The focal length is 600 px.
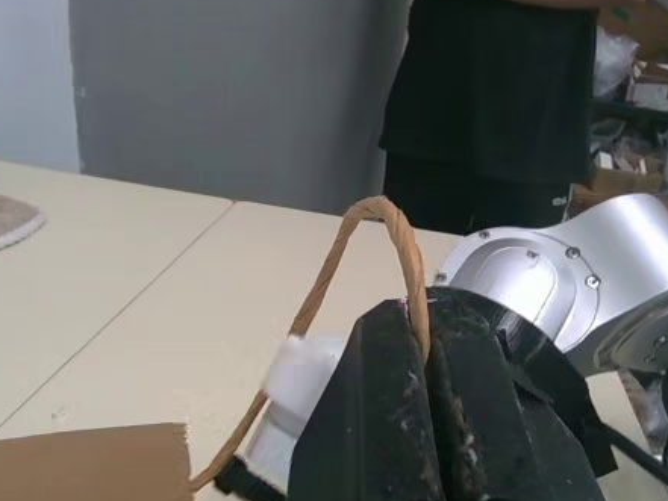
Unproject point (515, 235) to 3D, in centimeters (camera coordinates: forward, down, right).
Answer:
(23.5, -0.6, 7.2)

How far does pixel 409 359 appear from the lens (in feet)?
0.23

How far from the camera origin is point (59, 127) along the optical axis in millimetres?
916

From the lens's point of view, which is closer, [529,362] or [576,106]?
[529,362]

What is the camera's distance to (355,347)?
0.07 m

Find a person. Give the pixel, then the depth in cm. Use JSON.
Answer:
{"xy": [520, 26], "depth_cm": 85.0}

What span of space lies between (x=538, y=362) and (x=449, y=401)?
124 mm

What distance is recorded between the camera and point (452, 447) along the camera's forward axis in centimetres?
6.1

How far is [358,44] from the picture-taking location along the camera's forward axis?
37.29 inches

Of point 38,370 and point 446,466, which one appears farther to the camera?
point 38,370

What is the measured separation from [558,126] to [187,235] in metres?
0.58

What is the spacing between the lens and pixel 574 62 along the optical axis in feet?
2.85

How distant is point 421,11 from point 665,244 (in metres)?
0.76

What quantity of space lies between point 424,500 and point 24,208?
0.61 m

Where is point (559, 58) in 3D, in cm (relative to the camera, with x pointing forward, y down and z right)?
(86.3, -28.2, 33.0)

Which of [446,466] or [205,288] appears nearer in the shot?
[446,466]

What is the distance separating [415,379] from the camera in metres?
0.07

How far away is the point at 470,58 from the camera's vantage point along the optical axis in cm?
87.3
